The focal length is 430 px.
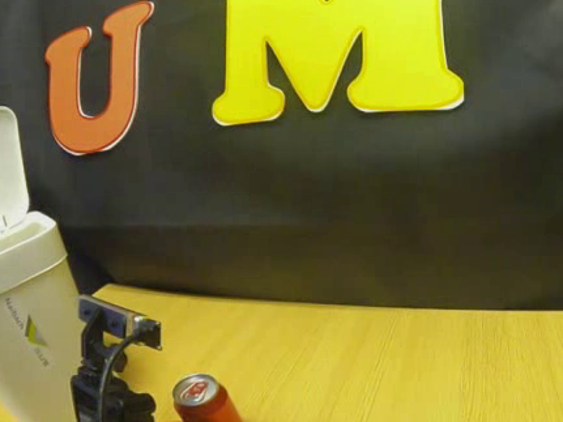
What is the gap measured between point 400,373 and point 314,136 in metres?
0.389

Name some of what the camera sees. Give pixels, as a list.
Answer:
- white garbage bin [0,324]

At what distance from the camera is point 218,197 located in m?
0.685

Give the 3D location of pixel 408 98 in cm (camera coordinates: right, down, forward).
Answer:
(15.3, -16.7, 50.5)

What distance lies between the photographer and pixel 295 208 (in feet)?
2.091

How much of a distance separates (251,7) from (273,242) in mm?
419

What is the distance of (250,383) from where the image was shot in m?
0.549

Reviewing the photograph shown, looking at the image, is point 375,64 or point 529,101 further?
point 375,64

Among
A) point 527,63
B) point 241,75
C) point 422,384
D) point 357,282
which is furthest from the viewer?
point 357,282

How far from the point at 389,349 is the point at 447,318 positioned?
127 mm

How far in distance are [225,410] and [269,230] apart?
0.351 meters

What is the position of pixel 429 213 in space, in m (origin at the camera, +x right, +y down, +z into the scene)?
(0.207, 0.003, 0.561)

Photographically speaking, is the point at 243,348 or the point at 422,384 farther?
the point at 243,348

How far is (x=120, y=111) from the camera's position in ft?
2.324

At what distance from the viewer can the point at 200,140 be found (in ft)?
2.160

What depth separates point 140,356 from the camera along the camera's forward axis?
2.169 ft

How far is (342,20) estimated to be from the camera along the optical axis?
1.664 feet

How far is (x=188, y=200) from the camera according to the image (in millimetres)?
710
